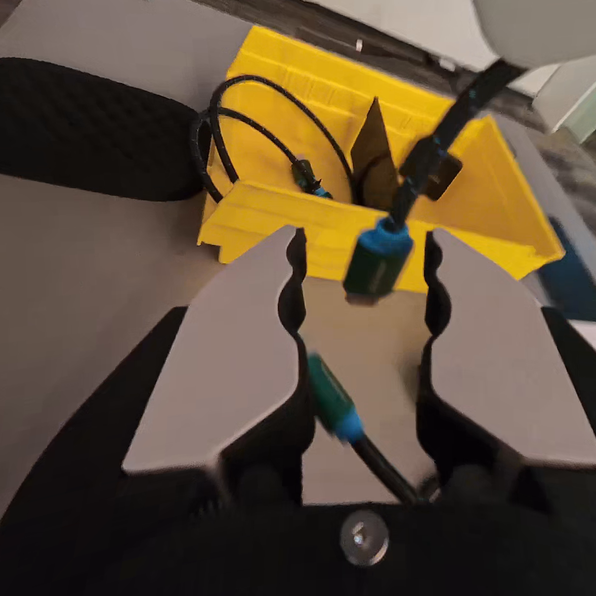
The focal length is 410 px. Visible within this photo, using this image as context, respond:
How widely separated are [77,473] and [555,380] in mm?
80

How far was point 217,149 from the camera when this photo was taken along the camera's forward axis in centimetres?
31.4

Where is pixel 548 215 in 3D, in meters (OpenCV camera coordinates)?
(0.379, -0.125, 0.546)

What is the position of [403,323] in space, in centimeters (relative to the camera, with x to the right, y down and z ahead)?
(9.9, 2.0, 36.0)

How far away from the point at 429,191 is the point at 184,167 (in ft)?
0.902

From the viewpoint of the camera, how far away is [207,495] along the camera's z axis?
0.070m

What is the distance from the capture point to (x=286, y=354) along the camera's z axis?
8.4 cm

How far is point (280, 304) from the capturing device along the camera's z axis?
0.319ft

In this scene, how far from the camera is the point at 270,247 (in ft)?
0.387

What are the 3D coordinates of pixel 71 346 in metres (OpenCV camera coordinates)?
(-0.130, 0.025, 0.278)

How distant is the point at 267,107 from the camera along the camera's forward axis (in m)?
0.412

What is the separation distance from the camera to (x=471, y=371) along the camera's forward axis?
74 mm

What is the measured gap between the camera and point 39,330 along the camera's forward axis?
279 mm

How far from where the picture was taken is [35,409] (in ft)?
0.846
